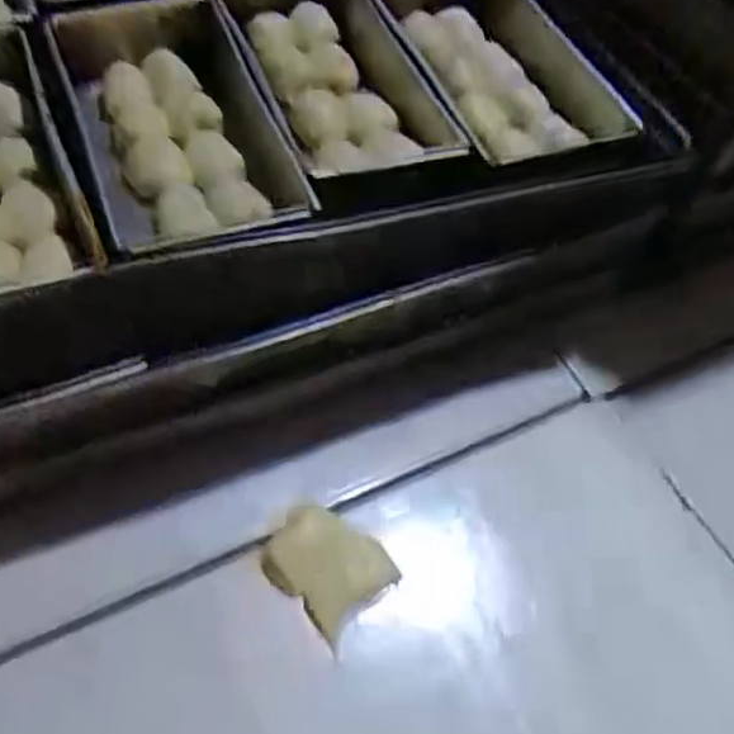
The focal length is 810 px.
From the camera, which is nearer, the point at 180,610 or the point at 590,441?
the point at 180,610

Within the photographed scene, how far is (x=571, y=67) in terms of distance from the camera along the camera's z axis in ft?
1.699

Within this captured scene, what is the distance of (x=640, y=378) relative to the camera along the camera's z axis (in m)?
0.602

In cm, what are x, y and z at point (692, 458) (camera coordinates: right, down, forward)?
(21.4, 6.0, 56.6)

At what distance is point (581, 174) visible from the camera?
44.1 cm

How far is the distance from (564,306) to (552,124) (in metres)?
0.117

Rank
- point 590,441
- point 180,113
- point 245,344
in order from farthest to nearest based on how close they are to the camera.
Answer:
point 590,441 > point 180,113 > point 245,344

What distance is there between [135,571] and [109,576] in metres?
0.016

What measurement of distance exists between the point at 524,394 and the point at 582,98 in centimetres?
20.2

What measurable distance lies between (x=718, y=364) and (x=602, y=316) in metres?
0.097

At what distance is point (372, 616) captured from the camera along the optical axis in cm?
45.5

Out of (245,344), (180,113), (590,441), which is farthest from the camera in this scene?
(590,441)

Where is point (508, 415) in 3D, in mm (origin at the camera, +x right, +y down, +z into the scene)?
(93, 32, 554)

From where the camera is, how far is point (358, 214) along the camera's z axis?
400 millimetres

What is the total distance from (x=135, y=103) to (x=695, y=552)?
0.426 metres

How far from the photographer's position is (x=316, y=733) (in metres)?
0.415

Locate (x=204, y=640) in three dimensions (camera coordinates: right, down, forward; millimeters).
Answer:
(-88, 148, 436)

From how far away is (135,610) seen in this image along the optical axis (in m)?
0.442

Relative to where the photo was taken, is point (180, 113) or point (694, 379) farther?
point (694, 379)

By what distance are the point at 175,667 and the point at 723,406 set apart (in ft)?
1.288

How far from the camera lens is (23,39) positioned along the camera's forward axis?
454 mm

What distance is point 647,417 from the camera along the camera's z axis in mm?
568
